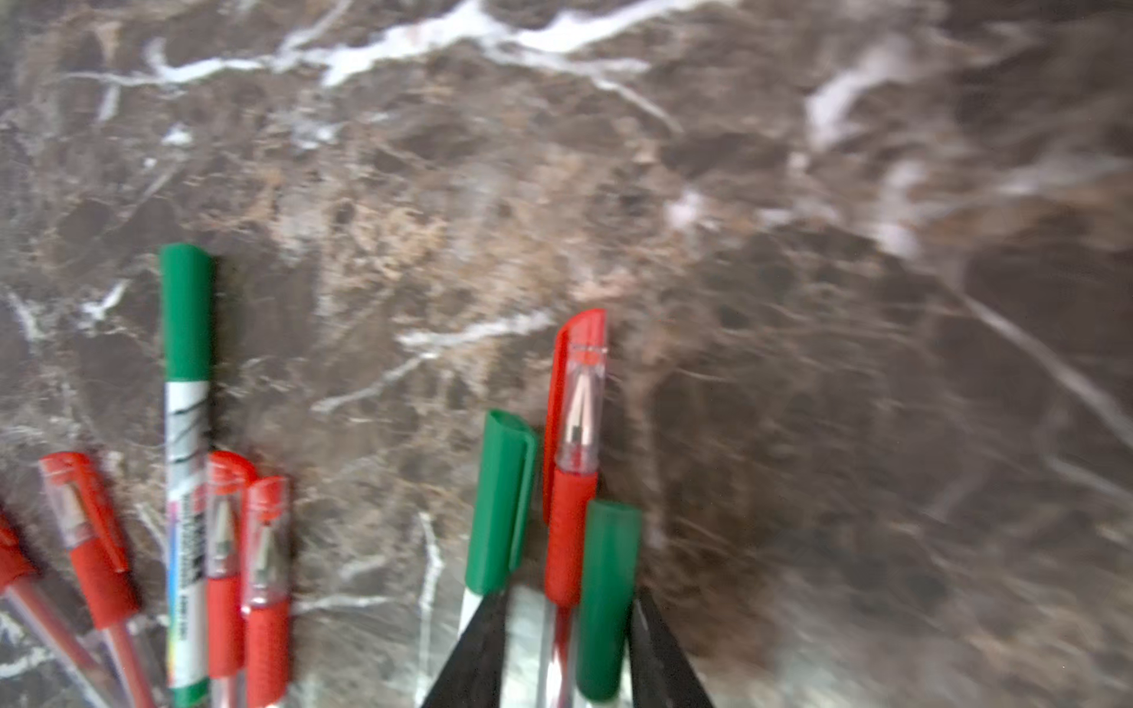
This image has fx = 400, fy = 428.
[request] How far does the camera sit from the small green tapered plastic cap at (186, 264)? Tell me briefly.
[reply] Maybe 12.9 cm.
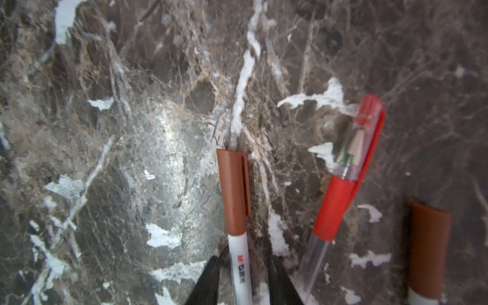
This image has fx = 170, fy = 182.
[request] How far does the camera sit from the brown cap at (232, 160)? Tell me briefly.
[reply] Maybe 8.3 cm.
